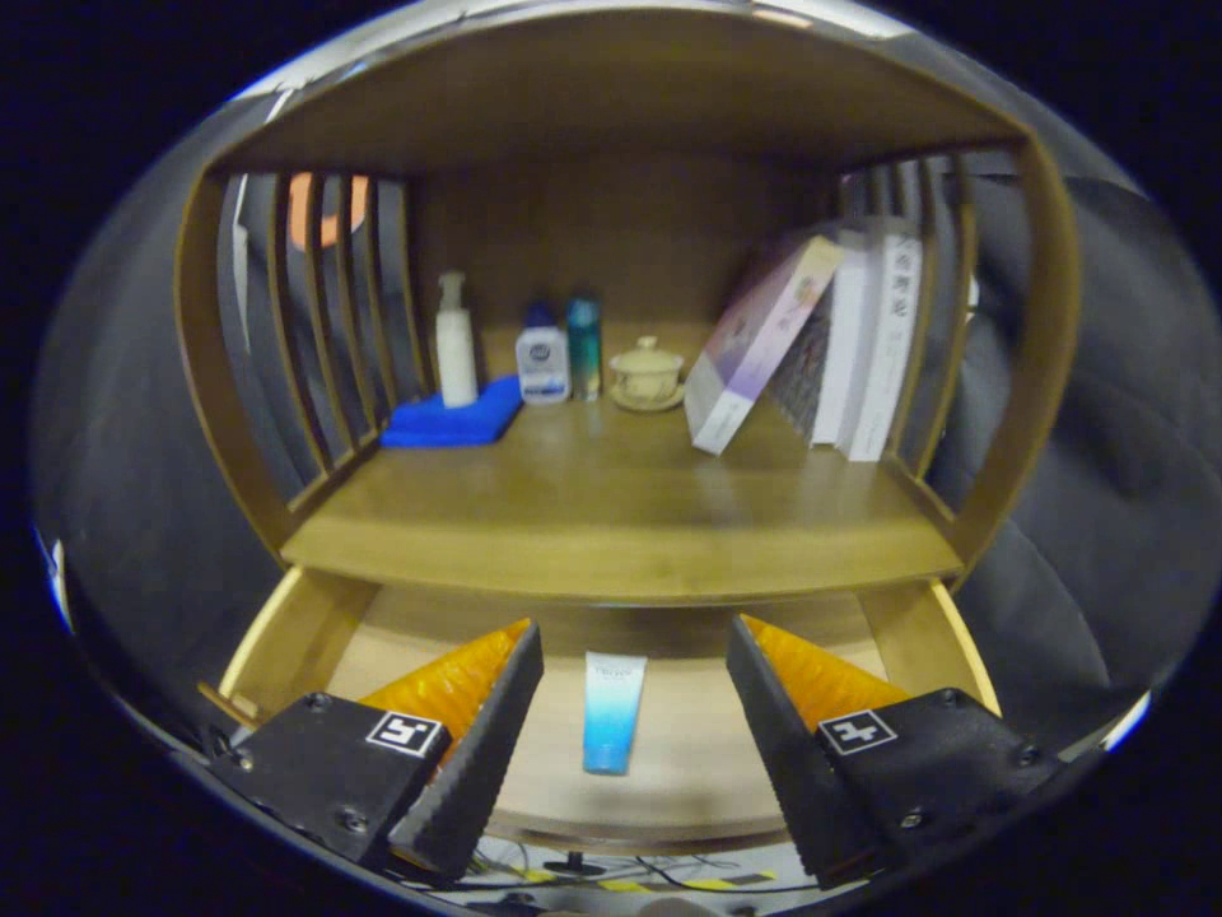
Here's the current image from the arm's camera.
From the image, the width of the lidded cup located at (646, 375) is estimated at 0.08 metres.
Looking at the blue-and-white tube located at (614, 715) and the white pump bottle located at (456, 340), the one further back is the white pump bottle.
The range from the camera to the lidded cup located at (646, 375) is 0.43 metres.
The blue cloth located at (452, 422) and the white pump bottle located at (456, 340) are 0.13 metres apart.
